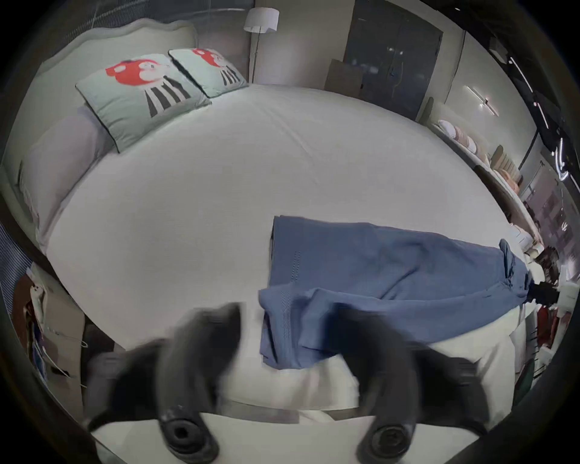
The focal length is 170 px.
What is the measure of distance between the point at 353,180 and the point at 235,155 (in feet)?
0.666

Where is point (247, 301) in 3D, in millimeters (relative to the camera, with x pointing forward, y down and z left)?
(137, 60, 37)

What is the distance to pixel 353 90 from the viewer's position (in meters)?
1.337

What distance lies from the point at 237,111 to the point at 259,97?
0.877 ft

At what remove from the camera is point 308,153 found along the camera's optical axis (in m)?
0.291

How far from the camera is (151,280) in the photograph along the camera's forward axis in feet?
0.436

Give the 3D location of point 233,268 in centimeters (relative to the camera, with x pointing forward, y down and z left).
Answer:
(15.4, 3.4, 5.4)

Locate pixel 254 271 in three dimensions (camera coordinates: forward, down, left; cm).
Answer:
(15.5, 3.7, 3.3)

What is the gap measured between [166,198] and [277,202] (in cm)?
15.6

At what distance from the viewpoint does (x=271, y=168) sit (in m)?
0.251

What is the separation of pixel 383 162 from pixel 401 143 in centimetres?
25.1

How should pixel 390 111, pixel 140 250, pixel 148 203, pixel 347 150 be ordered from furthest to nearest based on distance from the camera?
pixel 390 111
pixel 347 150
pixel 148 203
pixel 140 250

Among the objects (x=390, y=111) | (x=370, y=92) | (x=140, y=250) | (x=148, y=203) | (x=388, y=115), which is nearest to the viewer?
(x=140, y=250)

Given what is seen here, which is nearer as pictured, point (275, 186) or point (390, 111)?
point (275, 186)

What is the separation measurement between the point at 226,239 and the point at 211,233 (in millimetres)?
20

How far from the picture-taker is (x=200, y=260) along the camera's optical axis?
0.154 m

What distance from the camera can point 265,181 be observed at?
23.1 centimetres

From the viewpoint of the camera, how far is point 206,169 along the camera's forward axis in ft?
0.777

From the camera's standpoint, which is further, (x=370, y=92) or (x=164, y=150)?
(x=370, y=92)

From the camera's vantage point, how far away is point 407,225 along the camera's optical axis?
214mm

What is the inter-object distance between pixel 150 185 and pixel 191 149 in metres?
0.112

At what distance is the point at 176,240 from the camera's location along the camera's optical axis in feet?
0.535

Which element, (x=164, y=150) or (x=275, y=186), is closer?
(x=275, y=186)
